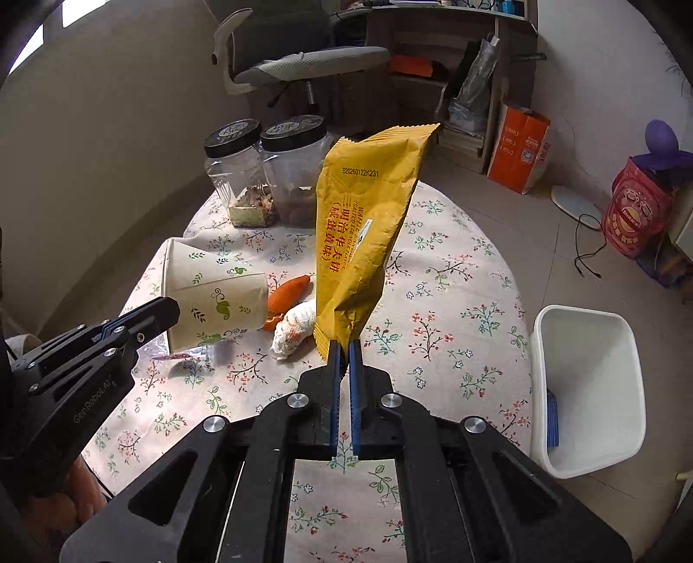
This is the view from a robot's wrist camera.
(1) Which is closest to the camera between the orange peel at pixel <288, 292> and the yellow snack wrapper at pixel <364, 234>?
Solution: yellow snack wrapper
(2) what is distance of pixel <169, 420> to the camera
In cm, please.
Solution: 23.8
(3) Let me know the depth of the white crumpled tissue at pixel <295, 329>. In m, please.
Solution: 0.280
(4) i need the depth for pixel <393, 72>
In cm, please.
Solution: 102.2
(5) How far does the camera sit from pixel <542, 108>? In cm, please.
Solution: 73.5
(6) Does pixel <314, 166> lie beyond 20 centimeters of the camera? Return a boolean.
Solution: True
